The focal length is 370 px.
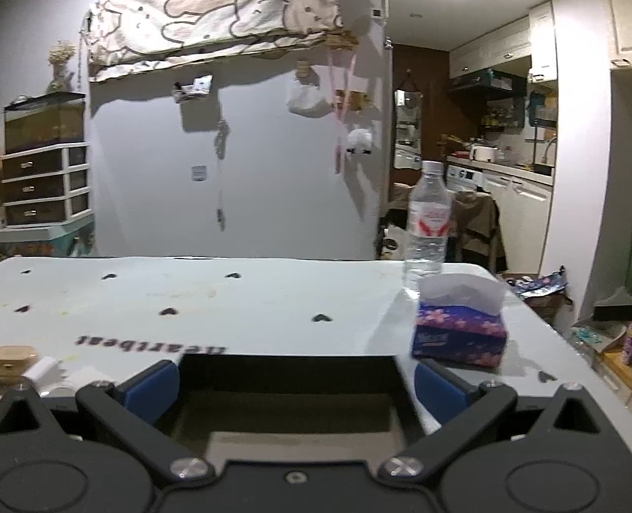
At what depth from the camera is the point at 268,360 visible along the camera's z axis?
1.017 feet

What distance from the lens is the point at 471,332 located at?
39.2 centimetres

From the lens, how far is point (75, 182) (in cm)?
111.1

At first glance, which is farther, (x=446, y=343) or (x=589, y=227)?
(x=589, y=227)

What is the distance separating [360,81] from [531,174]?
129.0 centimetres

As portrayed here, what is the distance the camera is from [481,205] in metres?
1.208

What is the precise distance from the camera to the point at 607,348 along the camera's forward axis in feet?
3.984

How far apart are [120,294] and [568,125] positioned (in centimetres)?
199.8

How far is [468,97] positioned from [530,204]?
5.530 feet

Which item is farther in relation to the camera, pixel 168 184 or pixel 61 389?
pixel 168 184

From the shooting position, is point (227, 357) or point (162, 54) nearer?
point (227, 357)

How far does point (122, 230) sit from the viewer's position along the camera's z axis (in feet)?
4.291

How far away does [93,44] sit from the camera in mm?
1016

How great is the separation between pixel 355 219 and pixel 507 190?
1408 mm

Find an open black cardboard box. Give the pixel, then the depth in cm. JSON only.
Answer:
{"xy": [289, 369], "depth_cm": 31.2}

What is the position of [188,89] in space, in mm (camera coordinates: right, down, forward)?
(-437, -590, 1130)

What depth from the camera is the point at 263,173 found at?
126.9cm

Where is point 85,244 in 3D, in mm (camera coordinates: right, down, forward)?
(-903, -54, 1236)
